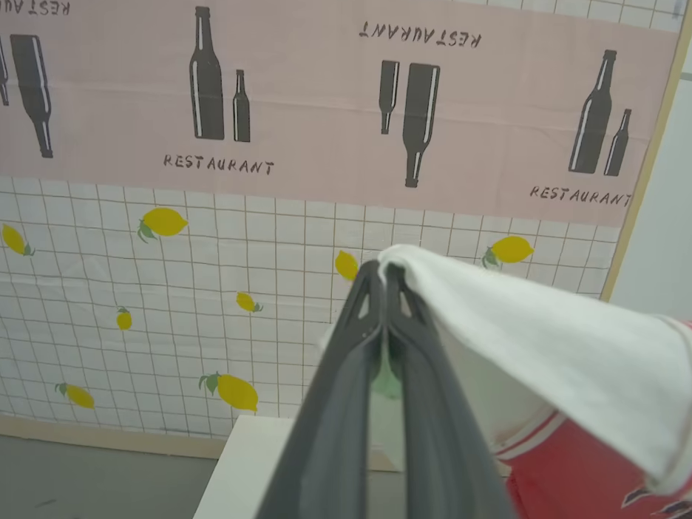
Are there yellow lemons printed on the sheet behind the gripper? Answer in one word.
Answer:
Yes
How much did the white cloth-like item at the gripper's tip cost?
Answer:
The photo doesn't show what it cost, so I can't tell.
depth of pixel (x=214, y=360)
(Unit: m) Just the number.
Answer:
0.734
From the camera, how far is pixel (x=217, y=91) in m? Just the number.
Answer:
0.539
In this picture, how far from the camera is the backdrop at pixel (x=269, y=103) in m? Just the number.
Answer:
0.542
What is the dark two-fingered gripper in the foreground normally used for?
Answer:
It is normally used for grasping and moving objects.
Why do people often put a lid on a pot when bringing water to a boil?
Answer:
A lid traps heat, so the water boils sooner.
